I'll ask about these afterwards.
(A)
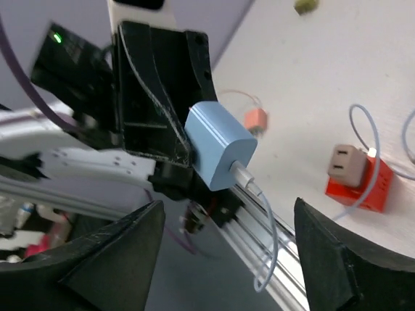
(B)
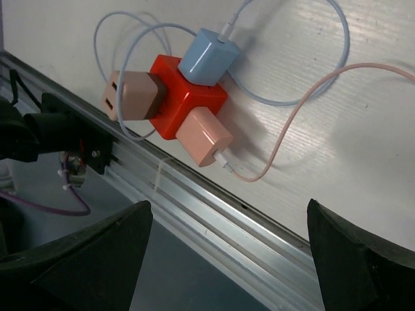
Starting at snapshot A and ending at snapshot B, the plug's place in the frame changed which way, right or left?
Left
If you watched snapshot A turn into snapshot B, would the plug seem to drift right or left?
Left
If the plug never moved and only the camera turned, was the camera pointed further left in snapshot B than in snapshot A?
No
